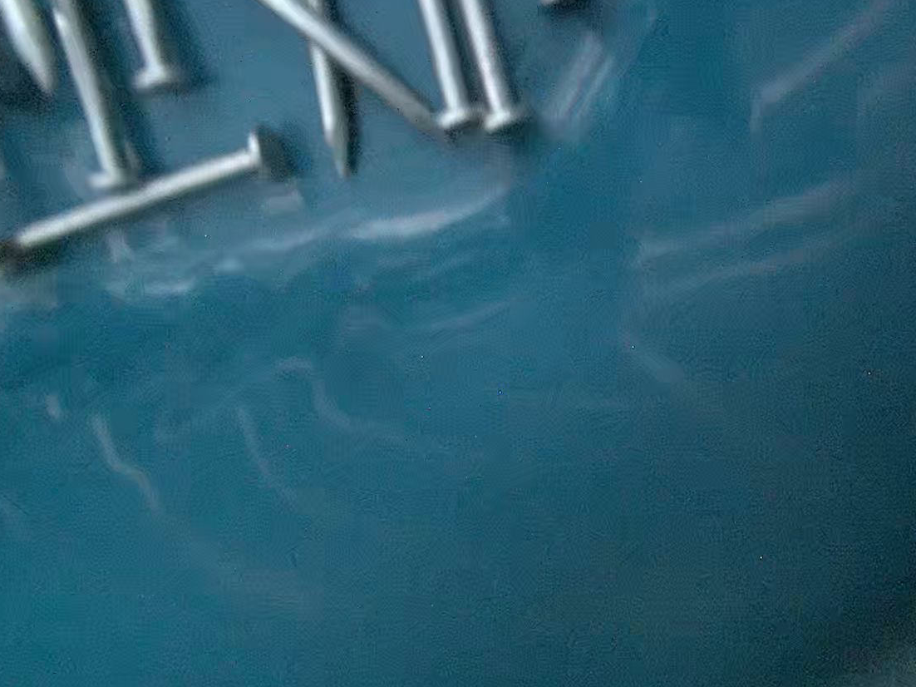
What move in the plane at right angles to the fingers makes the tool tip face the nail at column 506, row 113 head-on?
3mm left and 77mm up
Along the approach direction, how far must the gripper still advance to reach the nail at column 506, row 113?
8mm
